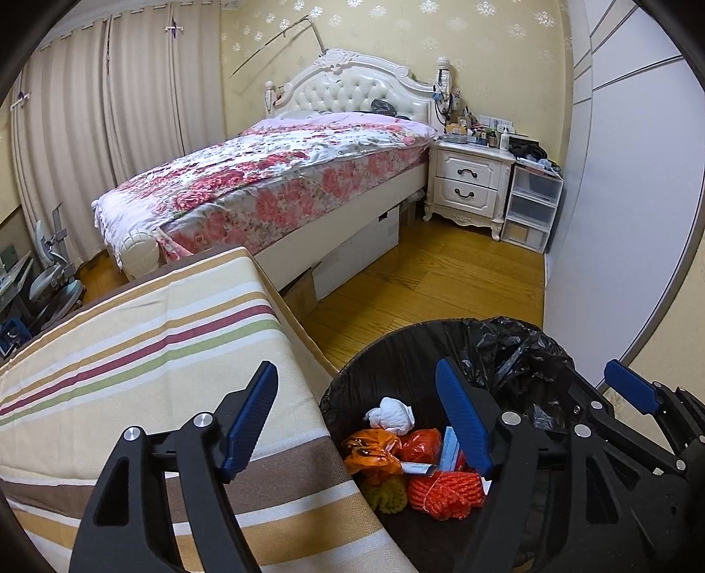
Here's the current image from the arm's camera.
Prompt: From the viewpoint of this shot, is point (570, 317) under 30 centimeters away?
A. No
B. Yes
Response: A.

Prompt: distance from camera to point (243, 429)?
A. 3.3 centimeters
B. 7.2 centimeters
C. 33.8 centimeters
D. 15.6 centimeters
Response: B.

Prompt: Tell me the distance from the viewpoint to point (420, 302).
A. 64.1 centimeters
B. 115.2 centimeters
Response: B.

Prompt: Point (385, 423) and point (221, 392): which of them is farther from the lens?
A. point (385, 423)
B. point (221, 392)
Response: A.

